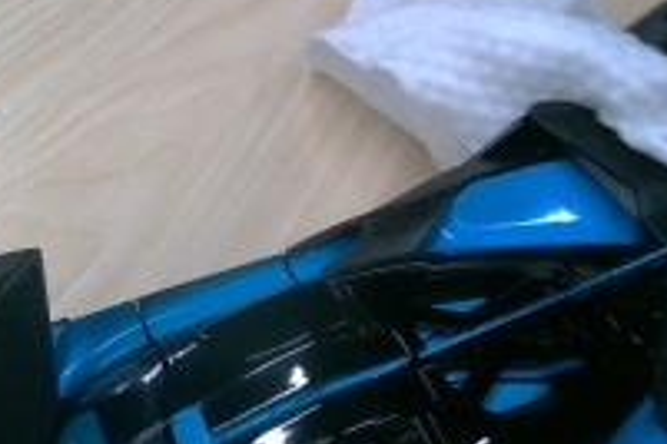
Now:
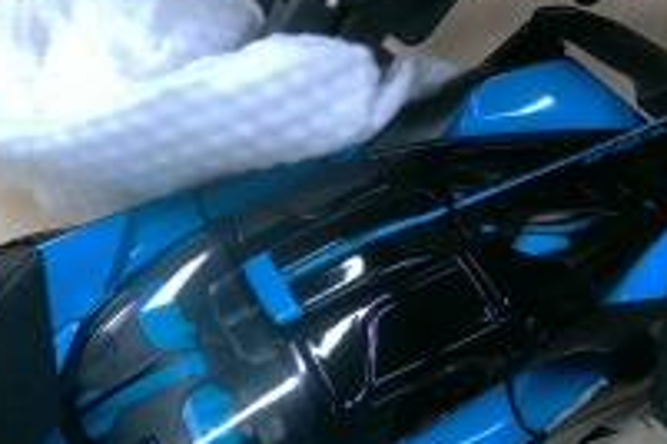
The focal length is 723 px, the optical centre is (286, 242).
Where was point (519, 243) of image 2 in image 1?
[491, 399]
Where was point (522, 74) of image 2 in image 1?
[514, 178]
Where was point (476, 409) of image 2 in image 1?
out of view
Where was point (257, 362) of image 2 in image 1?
out of view
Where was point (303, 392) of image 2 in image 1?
out of view
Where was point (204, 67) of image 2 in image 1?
moved
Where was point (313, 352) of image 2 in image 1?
out of view
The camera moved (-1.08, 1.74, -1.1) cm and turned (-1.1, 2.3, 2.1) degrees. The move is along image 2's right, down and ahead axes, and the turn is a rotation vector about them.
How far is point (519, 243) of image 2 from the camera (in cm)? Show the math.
Same point in image 1: (491, 399)
Lens distortion: small
Without the rotation = (491, 399) rotated by (1.1, -2.3, -2.1) degrees = (465, 376)
Parallax in y = 376 − 243 = 133 px
Pixels from centre = 376 − 242 = 134 px
Depth = (focal length × move down − pixels from centre × move ahead) ÷ parallax = (723 × 1.74 − 134 × (-1.1)) ÷ 133 = (1258.02 − (-147.4)) ÷ 133 = 1405.42 ÷ 133 = 10.6 cm
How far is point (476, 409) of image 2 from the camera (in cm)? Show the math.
Same point in image 1: out of view, so can't triangulate
Depth ≈ 9.6 cm
